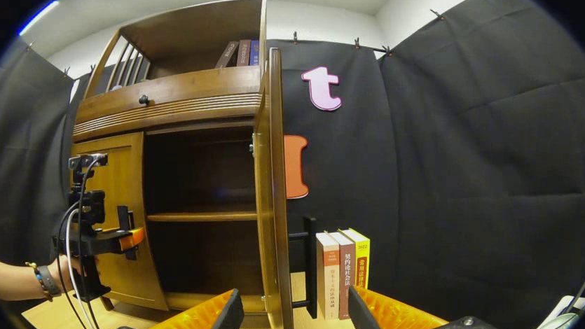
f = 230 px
How far is the point at (324, 171) from me, looking through this camera?
Answer:
approximately 103.9 centimeters
Determine whether the point at (394, 94) is located at a distance greater than 200 centimeters from the camera.
Answer:
no
Out of the point at (421, 230) and the point at (354, 101), which is closer in?
Answer:
the point at (421, 230)
Looking at this photo, what's the depth of the point at (379, 83)?
Answer:
approximately 113.2 centimeters
Need depth of the point at (211, 123) from the camera.
Answer:
approximately 49.4 centimeters
So how far away from us is the point at (329, 206) in this picture?
Answer:
approximately 101.8 centimeters
